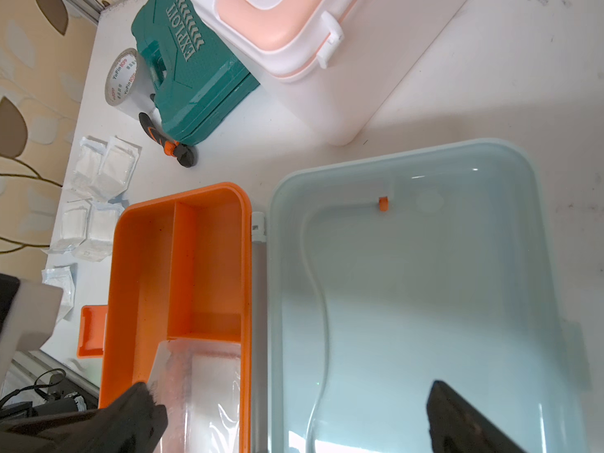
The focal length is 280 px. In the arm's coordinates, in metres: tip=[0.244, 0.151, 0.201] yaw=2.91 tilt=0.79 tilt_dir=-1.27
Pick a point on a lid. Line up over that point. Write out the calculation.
Lid: at (287, 33)
Spot straight below the gripper: (377, 338)
Error right in the picture ≈ -0.022 m
Error up in the picture ≈ 0.190 m
Picture right, in the arm's axes = (cos(yaw), sin(yaw)) = (cos(2.91), sin(2.91)) = (-0.973, 0.230)
Picture up, in the arm's axes = (-sin(yaw), cos(yaw)) = (-0.230, -0.973)
Move = error right * picture right + error up * picture up = -0.022 * (-0.973, 0.230) + 0.190 * (-0.230, -0.973) = (-0.022, -0.190) m
New position = tip + move = (0.244, 0.151) + (-0.022, -0.190) = (0.222, -0.039) m
Distance to move = sqrt((-0.022)^2 + (-0.190)^2) = 0.191 m
Already lined up (within 0.02 m)? 0.191 >= 0.02, so no
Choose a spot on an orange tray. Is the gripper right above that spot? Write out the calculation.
Orange tray: at (180, 264)
Spot straight below the gripper: (377, 338)
Error right in the picture ≈ -0.144 m
Error up in the picture ≈ 0.060 m
Picture right, in the arm's axes = (cos(yaw), sin(yaw)) = (cos(2.91), sin(2.91)) = (-0.973, 0.230)
Picture up, in the arm's axes = (-sin(yaw), cos(yaw)) = (-0.230, -0.973)
Move = error right * picture right + error up * picture up = -0.144 * (-0.973, 0.230) + 0.060 * (-0.230, -0.973) = (0.126, -0.091) m
New position = tip + move = (0.244, 0.151) + (0.126, -0.091) = (0.370, 0.060) m
Distance to move = sqrt(0.126^2 + (-0.091)^2) = 0.155 m
Lined up (within 0.02 m)? 0.155 >= 0.02, so no
